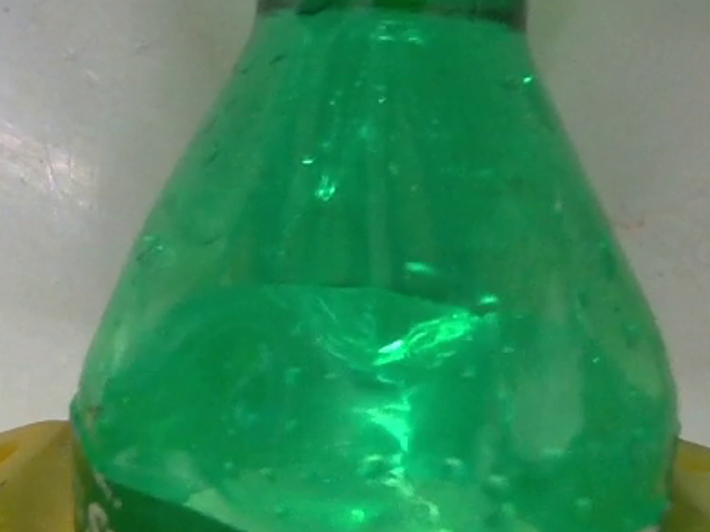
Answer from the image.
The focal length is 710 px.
What's the distance between the spot at pixel 238,158 and the spot at pixel 194,198 (mm)?

approx. 6 mm

please estimate depth for the spot at pixel 89,37
In mm, please.

approx. 90 mm

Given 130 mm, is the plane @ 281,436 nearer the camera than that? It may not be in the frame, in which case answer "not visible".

not visible

Could you figure out which of the spot at pixel 71,62 and the green Sprite bottle @ 383,368 is farther away? It may not be in the frame, in which case answer "not visible".

the spot at pixel 71,62

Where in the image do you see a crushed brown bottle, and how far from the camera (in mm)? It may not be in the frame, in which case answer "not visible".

not visible

